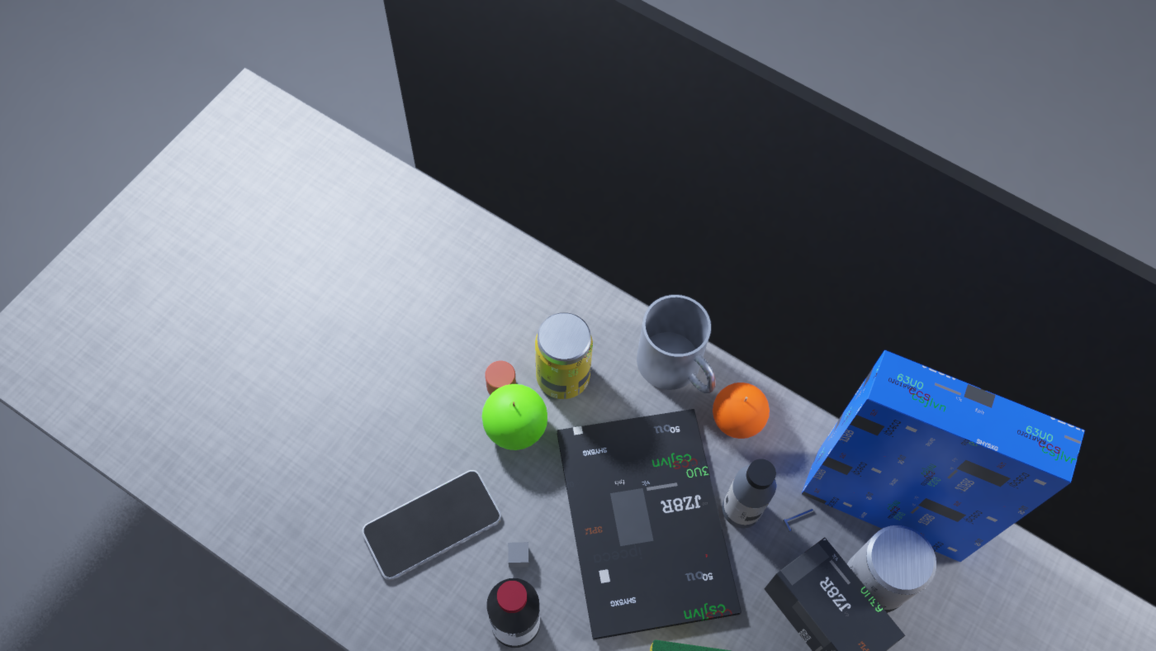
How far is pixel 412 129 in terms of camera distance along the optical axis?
6.988ft

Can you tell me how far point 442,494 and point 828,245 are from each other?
694mm

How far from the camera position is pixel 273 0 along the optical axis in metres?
2.437

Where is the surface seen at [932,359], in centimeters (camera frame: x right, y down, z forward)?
(54.4, 5.3, 171.2)

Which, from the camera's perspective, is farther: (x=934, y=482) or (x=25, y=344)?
(x=25, y=344)

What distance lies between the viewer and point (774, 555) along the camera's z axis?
1.292 m

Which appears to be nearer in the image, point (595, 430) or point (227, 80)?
point (595, 430)

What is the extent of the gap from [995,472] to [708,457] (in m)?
0.367

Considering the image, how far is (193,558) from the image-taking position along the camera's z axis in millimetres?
1908

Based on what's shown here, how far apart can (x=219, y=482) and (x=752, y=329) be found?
0.997 metres

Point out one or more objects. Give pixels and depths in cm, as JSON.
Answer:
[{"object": "can", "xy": [895, 565], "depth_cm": 117.9}, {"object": "box", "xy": [940, 458], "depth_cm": 108.9}]

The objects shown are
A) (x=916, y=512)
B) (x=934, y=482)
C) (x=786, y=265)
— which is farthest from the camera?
(x=786, y=265)

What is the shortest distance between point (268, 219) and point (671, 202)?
648 mm

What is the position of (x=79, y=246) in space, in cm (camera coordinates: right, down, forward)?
(-64.5, -10.2, 144.5)

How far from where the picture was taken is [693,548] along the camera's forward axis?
128.1cm

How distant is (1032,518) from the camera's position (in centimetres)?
192.0

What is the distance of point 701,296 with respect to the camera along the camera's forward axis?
1.986m

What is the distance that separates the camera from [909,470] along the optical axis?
114.3 centimetres
